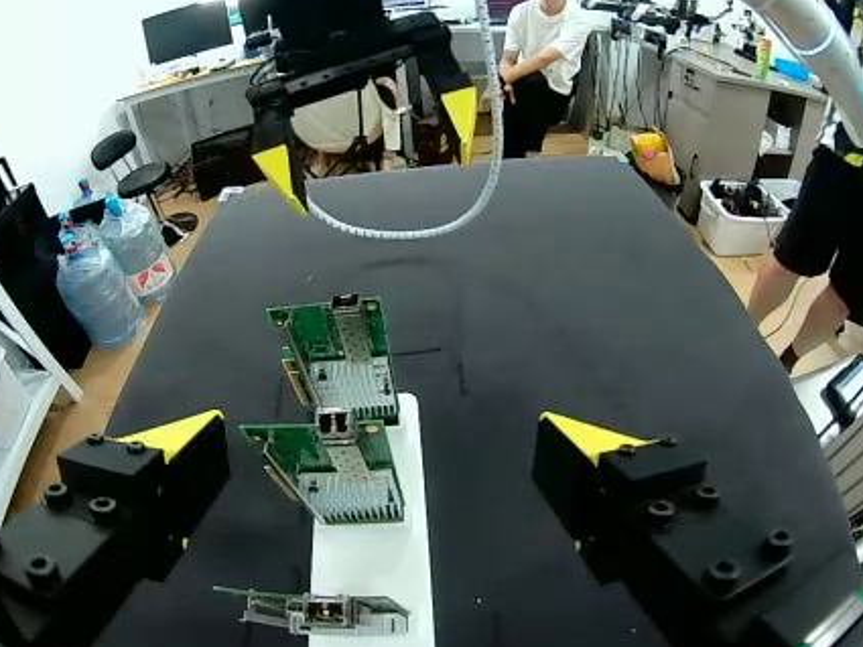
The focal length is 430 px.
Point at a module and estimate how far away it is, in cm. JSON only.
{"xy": [334, 343], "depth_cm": 24.8}
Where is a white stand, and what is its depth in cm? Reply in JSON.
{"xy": [362, 558], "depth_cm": 24.0}
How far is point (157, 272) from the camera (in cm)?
167.1
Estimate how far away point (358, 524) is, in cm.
23.8
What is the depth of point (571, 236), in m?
0.489
